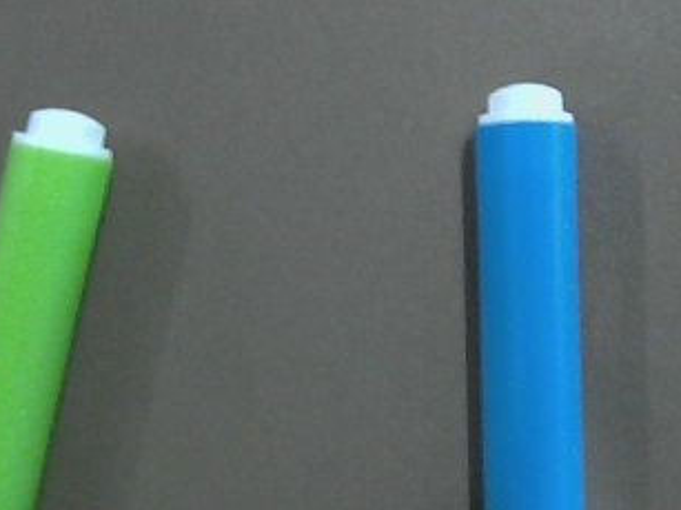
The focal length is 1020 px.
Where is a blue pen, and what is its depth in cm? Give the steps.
Position in the image: (531, 384)
Endpoints: (477, 379), (581, 377)
Size in pixels = √((581 - 477)² + (379 - 377)²) = 104 px
True size ≈ 1.6 cm
Distance from the camera = focal length × true size / size in pixels = 1020 × 1.6 / 104 = 15.7 cm
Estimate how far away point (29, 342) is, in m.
0.156
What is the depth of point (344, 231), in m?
0.171
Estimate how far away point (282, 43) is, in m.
0.173
